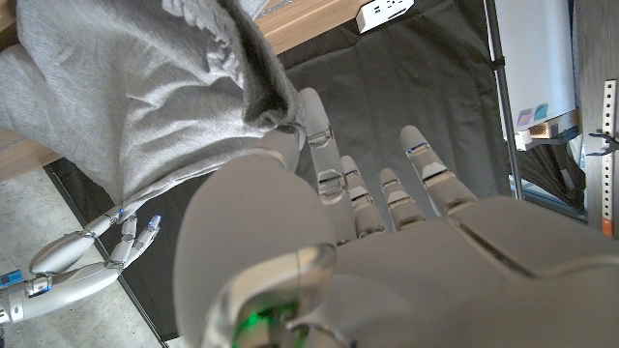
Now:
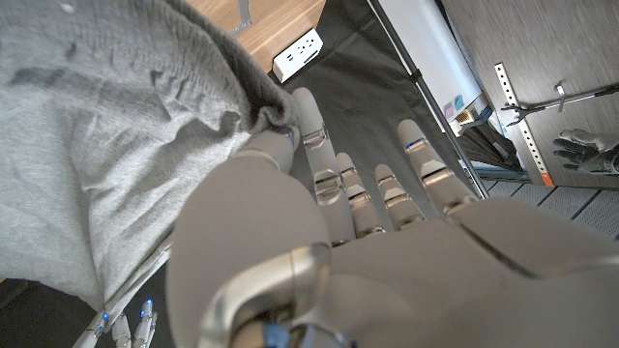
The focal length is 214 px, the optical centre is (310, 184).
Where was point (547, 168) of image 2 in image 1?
[613, 215]
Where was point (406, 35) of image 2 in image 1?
[512, 16]
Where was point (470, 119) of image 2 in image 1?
[546, 135]
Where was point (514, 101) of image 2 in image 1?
[610, 129]
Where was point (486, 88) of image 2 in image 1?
[582, 104]
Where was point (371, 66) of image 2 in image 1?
[455, 40]
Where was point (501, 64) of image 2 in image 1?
[615, 81]
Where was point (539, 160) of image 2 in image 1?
[607, 204]
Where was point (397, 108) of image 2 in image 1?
[465, 92]
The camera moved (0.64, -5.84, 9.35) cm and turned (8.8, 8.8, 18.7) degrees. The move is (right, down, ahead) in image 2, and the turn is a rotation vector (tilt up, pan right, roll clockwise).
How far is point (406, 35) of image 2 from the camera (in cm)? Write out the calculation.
Match in image 1: (512, 16)
Lens distortion: small, but non-square pixels can throw off triangulation
Estimated depth ≈ 122.7 cm
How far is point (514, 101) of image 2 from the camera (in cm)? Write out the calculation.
Match in image 1: (610, 129)
Lens distortion: small, but non-square pixels can throw off triangulation
Estimated depth ≈ 114.0 cm
